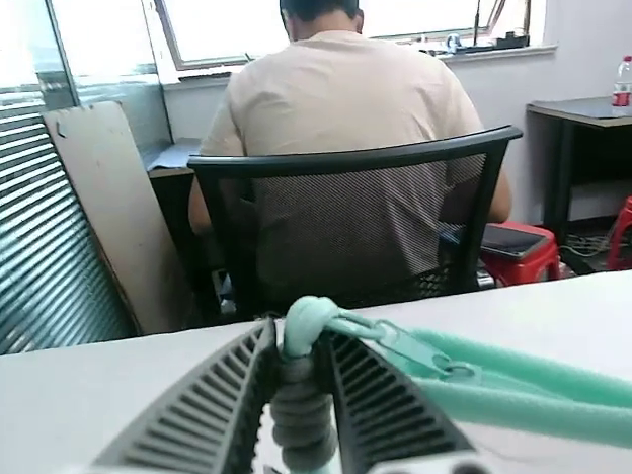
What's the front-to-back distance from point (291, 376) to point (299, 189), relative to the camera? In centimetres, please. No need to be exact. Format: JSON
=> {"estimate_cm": 56}
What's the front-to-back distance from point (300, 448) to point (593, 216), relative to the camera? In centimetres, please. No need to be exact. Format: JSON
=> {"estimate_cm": 209}
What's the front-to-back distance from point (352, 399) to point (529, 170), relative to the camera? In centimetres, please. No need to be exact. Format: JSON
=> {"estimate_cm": 213}
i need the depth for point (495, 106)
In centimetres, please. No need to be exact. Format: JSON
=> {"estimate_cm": 212}
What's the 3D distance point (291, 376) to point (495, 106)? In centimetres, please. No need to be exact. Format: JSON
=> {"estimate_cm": 225}
